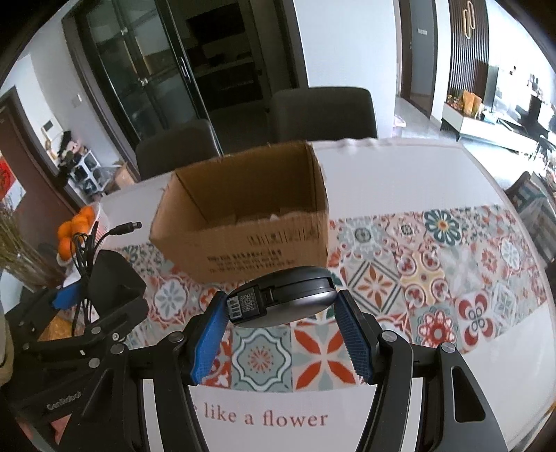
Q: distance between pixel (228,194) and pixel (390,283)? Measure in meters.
0.322
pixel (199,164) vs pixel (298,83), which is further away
pixel (298,83)
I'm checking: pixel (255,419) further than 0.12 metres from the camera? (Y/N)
Y
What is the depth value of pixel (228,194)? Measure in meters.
0.383
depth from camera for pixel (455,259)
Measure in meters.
0.301
